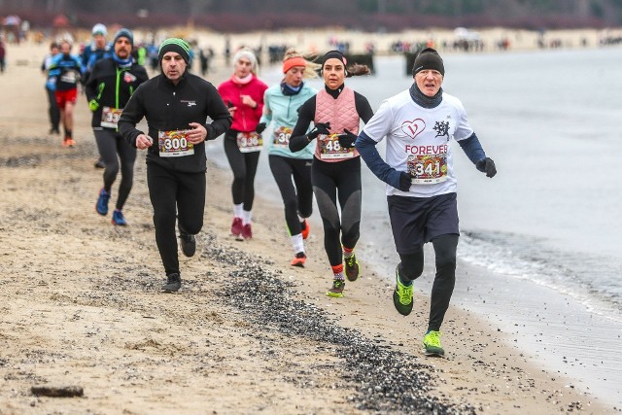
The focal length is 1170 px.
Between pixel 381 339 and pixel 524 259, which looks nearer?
pixel 381 339

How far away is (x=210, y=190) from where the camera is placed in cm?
1661

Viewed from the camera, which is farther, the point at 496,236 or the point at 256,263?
the point at 496,236

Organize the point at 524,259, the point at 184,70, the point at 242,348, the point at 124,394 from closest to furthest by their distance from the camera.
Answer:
the point at 124,394 → the point at 242,348 → the point at 184,70 → the point at 524,259

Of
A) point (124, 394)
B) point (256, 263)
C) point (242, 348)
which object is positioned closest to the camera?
point (124, 394)

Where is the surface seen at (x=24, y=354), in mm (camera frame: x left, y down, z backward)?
(1589, 815, -6504)

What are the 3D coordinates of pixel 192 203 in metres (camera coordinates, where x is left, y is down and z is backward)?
(0.89, -0.03, -8.88)

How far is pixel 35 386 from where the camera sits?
5801 mm

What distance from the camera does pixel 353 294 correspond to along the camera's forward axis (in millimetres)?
9734

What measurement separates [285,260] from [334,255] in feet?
5.53

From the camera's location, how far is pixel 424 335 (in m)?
8.16

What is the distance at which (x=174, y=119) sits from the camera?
8.55 m

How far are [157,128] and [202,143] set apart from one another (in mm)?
394

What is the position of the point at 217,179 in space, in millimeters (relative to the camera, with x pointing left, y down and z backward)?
(1465, -440, -18297)

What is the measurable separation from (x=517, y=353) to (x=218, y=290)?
2389mm

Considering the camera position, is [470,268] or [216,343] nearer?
[216,343]

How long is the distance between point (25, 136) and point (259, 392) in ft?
56.7

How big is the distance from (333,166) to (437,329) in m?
2.11

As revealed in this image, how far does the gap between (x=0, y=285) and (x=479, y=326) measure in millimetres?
3572

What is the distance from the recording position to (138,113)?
341 inches

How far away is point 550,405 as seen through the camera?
6652 millimetres

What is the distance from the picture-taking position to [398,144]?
7.54m

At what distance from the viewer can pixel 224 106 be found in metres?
8.78
